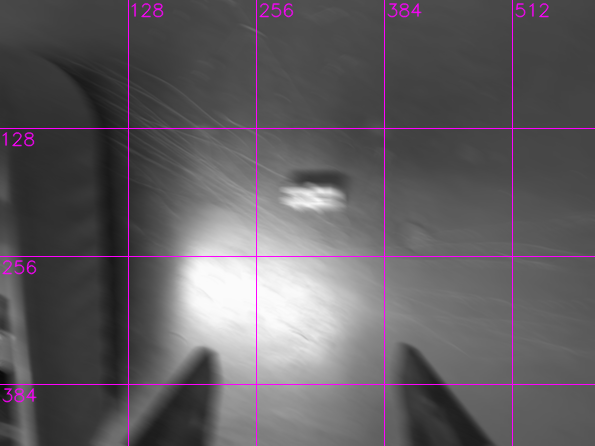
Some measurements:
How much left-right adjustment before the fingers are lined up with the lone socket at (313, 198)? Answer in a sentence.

My estimate is 0.6 cm to the right.

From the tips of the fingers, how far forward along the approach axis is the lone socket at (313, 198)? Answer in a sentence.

The lone socket at (313, 198) is 7.7 cm ahead.

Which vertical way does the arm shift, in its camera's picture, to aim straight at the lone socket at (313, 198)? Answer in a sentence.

That's a move up.

